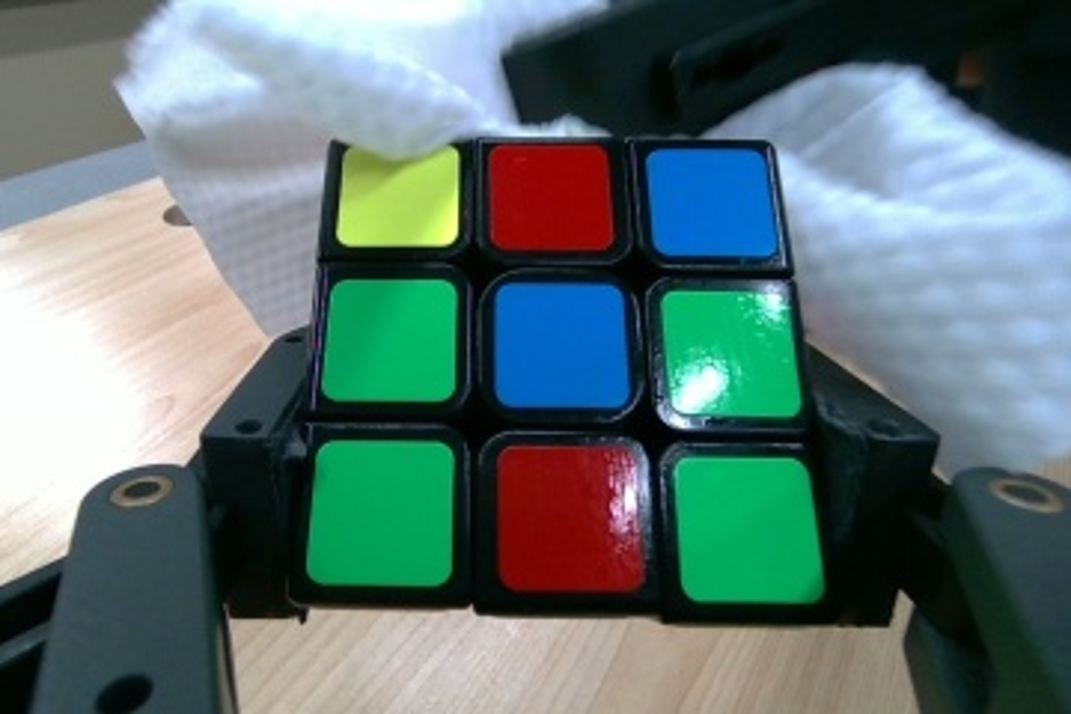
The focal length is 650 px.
Q: Is the breadth of the colour puzzle cube seen at 560,468 smaller than 3.1 centimetres?
A: no
Q: Can you tell how far the colour puzzle cube seen at 560,468 is from the camera, in cm? A rough figure will do. Write numbers in words.
A: eight centimetres
